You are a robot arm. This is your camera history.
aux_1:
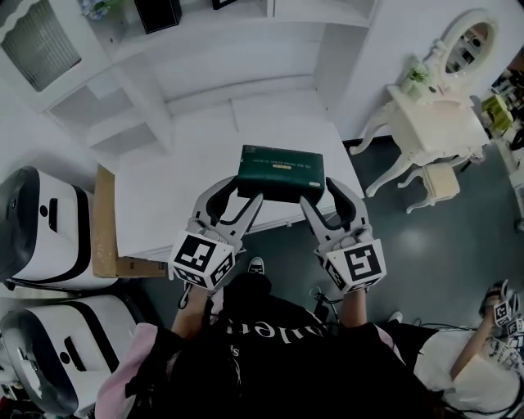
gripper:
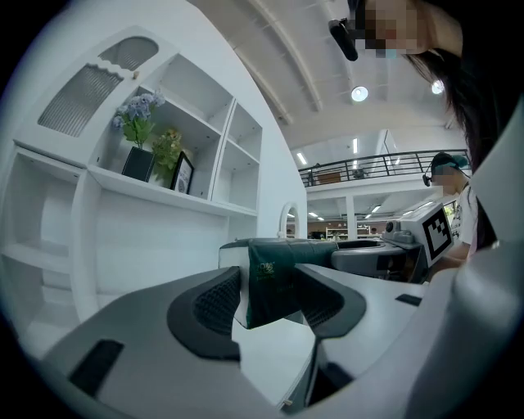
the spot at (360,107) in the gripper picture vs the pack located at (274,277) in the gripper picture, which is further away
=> the spot at (360,107) in the gripper picture
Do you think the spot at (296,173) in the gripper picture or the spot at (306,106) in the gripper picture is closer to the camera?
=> the spot at (296,173) in the gripper picture
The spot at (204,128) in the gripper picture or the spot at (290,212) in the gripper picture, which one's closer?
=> the spot at (204,128) in the gripper picture
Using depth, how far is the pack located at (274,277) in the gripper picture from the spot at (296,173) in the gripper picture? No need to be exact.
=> 2.3 m
